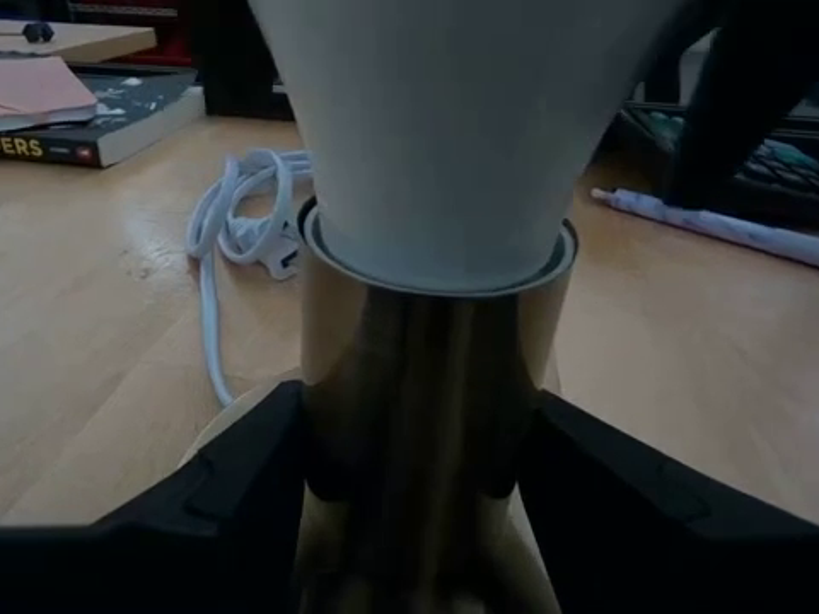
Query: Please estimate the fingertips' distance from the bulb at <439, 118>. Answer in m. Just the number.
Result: 0.065
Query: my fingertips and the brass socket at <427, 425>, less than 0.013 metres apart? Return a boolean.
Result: false
